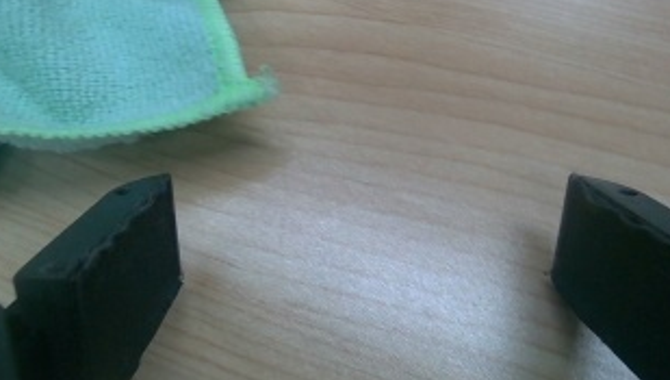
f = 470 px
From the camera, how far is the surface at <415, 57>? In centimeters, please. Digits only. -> 13.6
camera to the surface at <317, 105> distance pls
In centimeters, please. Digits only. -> 13.0
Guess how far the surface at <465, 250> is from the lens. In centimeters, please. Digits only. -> 11.3
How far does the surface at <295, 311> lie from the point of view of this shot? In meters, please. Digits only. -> 0.108
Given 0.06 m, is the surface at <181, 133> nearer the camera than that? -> No.
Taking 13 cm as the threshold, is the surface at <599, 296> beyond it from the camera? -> No.
